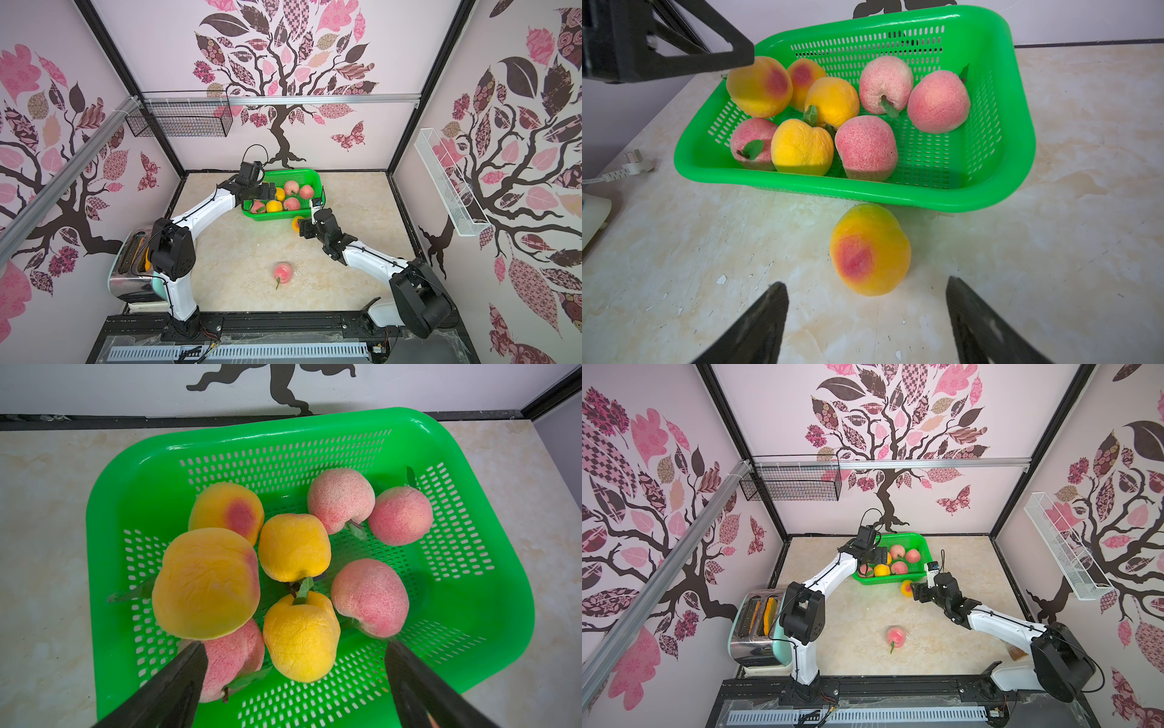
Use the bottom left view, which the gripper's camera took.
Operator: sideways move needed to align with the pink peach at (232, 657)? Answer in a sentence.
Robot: The TCP must translate sideways to align with the pink peach at (232, 657), by 5 centimeters to the left.
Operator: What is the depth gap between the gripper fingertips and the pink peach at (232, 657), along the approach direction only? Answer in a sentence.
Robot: Measured along the approach axis, the fingertips are short of the pink peach at (232, 657) by 4 centimeters.
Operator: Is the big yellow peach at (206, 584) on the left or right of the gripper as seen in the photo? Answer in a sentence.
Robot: Measured against the claw, the big yellow peach at (206, 584) lies left.
